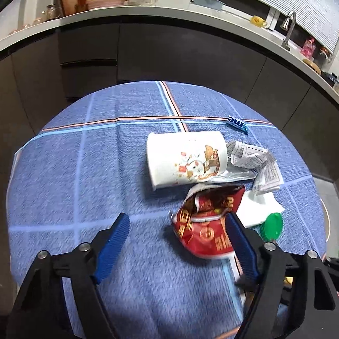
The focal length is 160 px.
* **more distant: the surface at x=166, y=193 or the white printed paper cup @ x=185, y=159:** surface at x=166, y=193
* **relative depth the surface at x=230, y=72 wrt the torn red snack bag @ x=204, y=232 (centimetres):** 46
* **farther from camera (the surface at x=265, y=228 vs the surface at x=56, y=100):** surface at x=56, y=100
